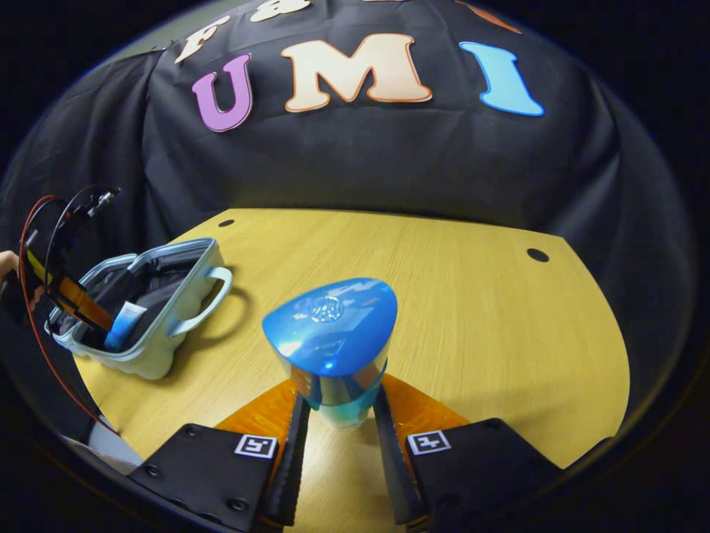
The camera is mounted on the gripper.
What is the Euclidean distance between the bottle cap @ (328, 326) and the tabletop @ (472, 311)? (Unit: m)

0.301 metres.

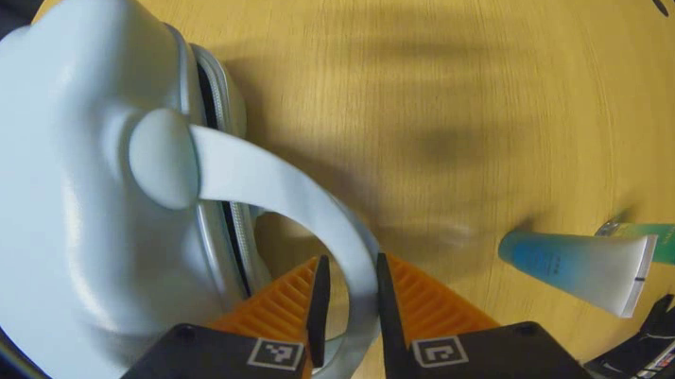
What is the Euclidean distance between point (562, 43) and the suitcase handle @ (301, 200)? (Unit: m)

0.284 metres.

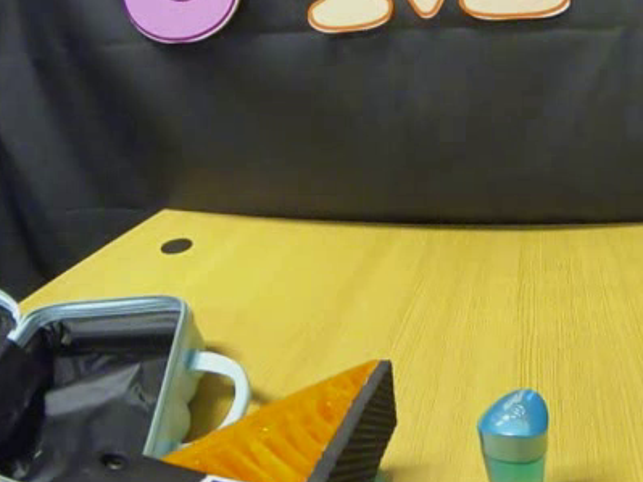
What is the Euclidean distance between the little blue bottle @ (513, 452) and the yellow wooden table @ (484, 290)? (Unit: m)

0.360 metres.

